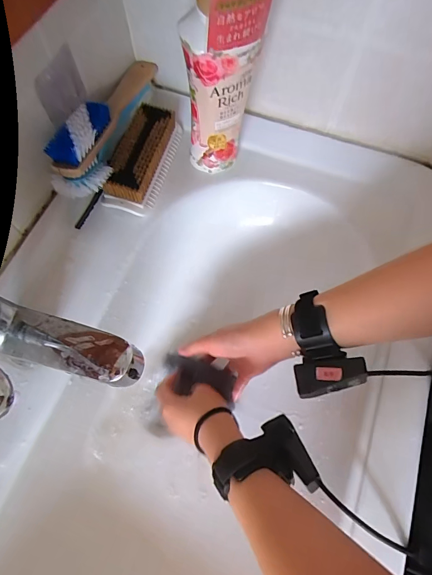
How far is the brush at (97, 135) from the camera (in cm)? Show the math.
Edges: (135, 61), (71, 197)
Physical size parallel to the image plane: about 18.7 cm
Size in pixels = sqrt((135 - 71)^2 + (197 - 61)^2) = 150 px
Focal length: about 360 px
Distance = focal length * physical size / size in pixels = 360 * 18.7 / 150 = 44.9 cm
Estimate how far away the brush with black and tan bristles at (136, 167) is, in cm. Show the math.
Edges: (162, 108), (121, 210)
Physical size parallel to the image plane: about 14.6 cm
Size in pixels = sqrt((162 - 121)^2 + (210 - 108)^2) = 110 px
Distance = focal length * physical size / size in pixels = 360 * 14.6 / 110 = 47.8 cm
